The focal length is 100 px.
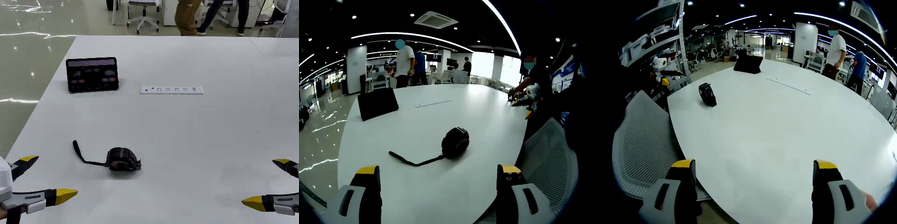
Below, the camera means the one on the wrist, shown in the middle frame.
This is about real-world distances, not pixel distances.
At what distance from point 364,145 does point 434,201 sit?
304mm

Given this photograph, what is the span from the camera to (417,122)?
1.462ft

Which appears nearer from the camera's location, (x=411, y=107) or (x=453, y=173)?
(x=453, y=173)

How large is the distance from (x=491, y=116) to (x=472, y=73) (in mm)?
6453

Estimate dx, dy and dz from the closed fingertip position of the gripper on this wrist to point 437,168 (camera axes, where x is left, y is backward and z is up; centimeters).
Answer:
(1.8, -13.8, -8.0)

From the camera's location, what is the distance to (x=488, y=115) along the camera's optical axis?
59.8 cm

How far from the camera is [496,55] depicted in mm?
4473

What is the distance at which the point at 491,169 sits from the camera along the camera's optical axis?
254 millimetres

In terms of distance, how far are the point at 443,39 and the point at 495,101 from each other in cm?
486.7

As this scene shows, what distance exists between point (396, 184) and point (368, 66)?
7.016m

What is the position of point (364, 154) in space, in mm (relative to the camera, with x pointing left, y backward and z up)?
(265, -240, -119)

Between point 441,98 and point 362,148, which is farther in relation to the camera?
point 441,98

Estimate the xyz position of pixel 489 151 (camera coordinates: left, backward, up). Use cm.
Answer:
(-16.8, -32.1, -11.9)

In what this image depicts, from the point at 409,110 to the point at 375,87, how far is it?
105.69 inches

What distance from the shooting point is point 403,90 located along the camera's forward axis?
3.128 ft

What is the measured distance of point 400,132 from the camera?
0.369 meters

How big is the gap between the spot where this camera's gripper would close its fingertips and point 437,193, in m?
0.140

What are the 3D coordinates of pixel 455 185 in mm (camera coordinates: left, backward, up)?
(-32, -210, -169)

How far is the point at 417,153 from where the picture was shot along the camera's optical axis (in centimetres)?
29.3

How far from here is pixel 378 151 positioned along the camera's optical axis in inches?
10.62

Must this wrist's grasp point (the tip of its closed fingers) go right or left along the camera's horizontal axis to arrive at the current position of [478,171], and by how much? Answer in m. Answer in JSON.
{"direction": "right", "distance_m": 0.099}

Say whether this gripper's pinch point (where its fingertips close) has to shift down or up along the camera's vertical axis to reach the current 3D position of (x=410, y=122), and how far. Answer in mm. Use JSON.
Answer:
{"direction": "up", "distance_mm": 39}

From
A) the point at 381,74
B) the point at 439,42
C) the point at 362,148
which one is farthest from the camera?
the point at 439,42

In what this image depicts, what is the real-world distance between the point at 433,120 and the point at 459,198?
1.188ft

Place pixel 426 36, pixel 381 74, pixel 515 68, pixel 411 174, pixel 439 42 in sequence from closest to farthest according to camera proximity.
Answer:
1. pixel 411 174
2. pixel 381 74
3. pixel 426 36
4. pixel 515 68
5. pixel 439 42

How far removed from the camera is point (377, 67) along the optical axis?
460.7 cm

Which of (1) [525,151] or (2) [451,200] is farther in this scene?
(1) [525,151]
